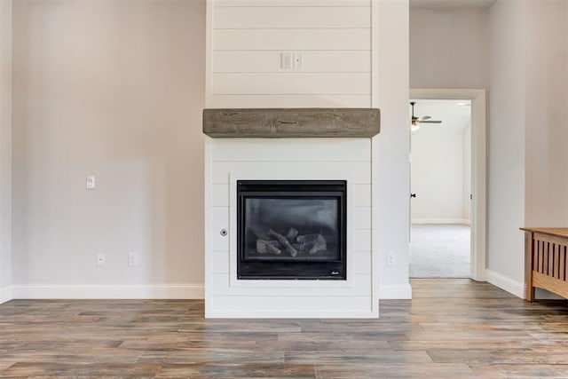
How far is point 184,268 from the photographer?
3.31 meters

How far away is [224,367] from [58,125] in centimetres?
264

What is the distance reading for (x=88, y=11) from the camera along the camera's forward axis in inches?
130

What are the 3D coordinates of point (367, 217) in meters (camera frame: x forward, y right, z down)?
(2.79, 0.64, 0.21)

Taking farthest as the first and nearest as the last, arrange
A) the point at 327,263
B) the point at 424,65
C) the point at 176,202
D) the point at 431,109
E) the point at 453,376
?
the point at 431,109
the point at 424,65
the point at 176,202
the point at 327,263
the point at 453,376

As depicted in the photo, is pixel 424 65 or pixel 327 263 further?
pixel 424 65

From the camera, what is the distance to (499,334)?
2484 millimetres

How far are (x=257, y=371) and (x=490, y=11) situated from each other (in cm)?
422

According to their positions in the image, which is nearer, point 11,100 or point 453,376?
point 453,376

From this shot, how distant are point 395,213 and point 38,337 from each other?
9.45ft

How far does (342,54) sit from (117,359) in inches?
101

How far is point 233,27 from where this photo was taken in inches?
110

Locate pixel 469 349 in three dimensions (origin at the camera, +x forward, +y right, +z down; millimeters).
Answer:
(2256, 1138, 982)

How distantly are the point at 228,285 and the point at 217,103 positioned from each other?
1393 mm

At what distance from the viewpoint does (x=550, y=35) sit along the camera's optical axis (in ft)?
10.9

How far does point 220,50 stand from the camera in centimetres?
280

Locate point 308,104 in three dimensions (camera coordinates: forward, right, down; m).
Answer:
(2.82, 0.19, -0.66)

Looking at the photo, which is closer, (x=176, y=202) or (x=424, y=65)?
(x=176, y=202)

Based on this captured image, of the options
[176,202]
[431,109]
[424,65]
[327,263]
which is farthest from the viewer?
[431,109]

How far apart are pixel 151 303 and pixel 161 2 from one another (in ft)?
8.77

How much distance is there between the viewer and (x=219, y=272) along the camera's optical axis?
2799mm

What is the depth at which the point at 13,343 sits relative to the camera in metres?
2.35

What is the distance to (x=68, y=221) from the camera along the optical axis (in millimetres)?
3303
